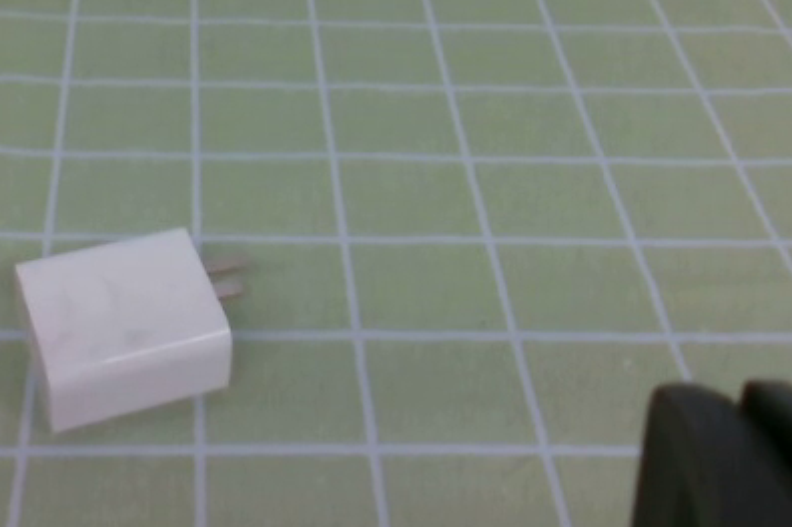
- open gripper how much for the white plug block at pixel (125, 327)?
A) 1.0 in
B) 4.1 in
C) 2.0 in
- C)
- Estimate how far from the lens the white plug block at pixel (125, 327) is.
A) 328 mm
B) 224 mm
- A)
